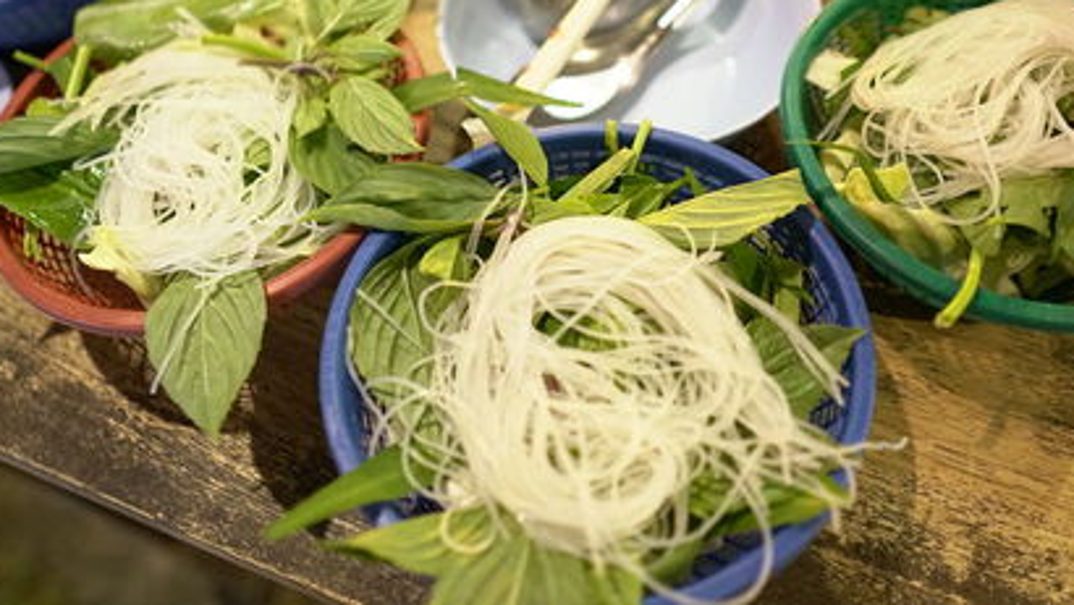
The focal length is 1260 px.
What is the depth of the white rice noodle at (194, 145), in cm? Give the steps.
Opposite edges: (60, 124), (291, 122)
Real size ~ 10.8 cm
Size in pixels = sqrt((291 - 60)**2 + (124 - 122)**2) = 231 px
Depth = focal length * real size / size in pixels = 1260 * 10.8 / 231 = 58.9 cm
